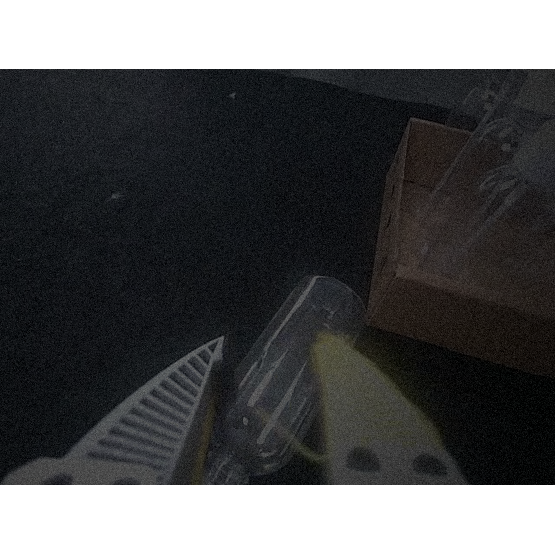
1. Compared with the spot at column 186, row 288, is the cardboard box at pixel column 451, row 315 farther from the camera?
no
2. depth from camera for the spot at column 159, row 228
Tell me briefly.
Somewhere near 27.4cm.
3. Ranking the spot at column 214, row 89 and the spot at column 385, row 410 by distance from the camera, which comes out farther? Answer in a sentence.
It's the spot at column 214, row 89.
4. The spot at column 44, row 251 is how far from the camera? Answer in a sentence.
It's roughly 25.3cm from the lens.
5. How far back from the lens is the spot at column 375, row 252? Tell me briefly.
27.7cm, roughly.
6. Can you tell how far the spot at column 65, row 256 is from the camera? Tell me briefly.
About 25.2cm.
